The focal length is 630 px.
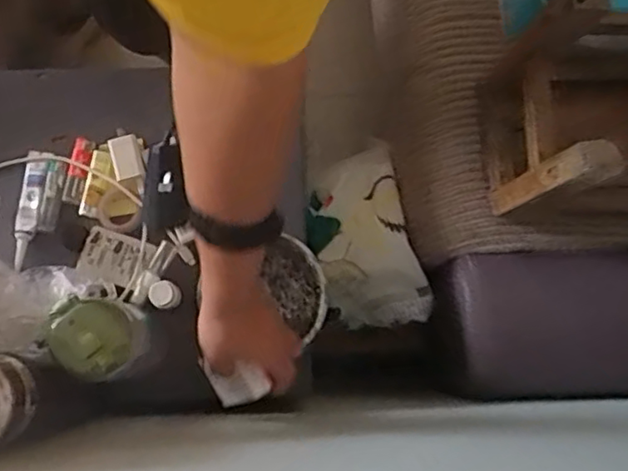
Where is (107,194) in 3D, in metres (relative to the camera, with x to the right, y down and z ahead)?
(-0.245, -0.049, 0.729)

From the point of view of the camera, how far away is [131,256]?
715 mm

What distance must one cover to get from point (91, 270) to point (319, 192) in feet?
1.081

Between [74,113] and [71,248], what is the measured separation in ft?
0.559

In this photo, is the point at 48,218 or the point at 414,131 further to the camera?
the point at 414,131

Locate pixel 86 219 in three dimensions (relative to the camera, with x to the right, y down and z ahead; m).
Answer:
(-0.270, -0.019, 0.731)

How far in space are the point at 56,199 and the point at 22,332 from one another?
0.167 meters

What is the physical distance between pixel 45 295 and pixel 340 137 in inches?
21.96

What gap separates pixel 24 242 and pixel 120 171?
0.139 m

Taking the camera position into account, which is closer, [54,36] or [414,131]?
[414,131]

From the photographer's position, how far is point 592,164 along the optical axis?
1.945 ft

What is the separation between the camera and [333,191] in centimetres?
87.2

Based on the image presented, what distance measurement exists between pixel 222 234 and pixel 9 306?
32.9cm

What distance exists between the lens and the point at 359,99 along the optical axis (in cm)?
104.9

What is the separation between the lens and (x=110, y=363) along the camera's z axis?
52.4 centimetres

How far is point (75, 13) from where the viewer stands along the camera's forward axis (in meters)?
1.182

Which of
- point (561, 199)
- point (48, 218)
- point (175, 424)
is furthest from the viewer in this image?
point (561, 199)

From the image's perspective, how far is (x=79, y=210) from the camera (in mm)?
731

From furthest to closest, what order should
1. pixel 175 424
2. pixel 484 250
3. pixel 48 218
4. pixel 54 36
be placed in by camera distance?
pixel 54 36 > pixel 484 250 > pixel 48 218 > pixel 175 424

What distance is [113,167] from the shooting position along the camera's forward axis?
2.399ft

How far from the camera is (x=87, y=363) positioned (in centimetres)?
53.0

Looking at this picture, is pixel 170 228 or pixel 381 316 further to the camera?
pixel 381 316

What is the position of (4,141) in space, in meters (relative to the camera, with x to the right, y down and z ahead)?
(-0.381, -0.116, 0.745)
